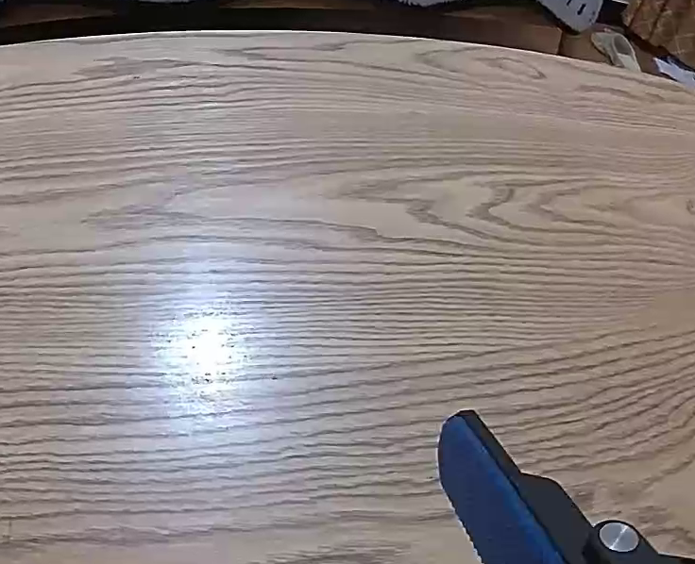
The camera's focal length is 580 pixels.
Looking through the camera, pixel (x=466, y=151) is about 35 cm away.
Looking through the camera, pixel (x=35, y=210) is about 25 cm away.
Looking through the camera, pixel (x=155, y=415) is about 19 cm away.
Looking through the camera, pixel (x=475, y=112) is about 38 cm away.
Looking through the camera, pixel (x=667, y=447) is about 23 cm away.
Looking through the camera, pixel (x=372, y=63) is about 40 cm away.
